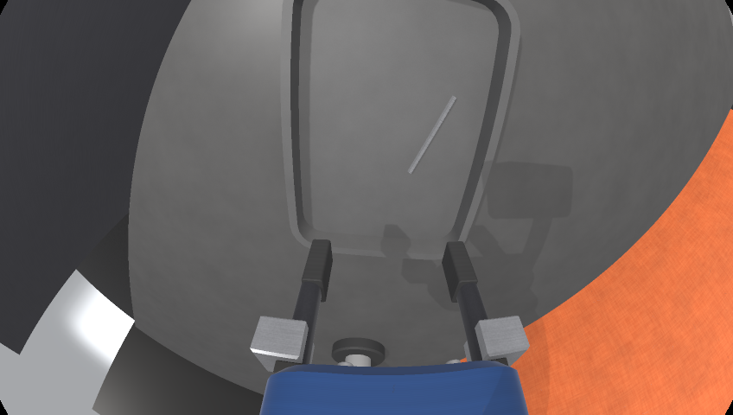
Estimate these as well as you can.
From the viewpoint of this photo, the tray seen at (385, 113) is one hundred eighty-five millimetres away.
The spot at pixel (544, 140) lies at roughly one hundred eighty-nine millimetres from the camera.
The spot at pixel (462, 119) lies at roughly one hundred eighty-four millimetres from the camera.
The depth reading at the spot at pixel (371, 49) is one hundred fifty-nine millimetres.
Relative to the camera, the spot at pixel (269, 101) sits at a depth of one hundred eighty-four millimetres.
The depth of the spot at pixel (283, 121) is one hundred seventy millimetres.
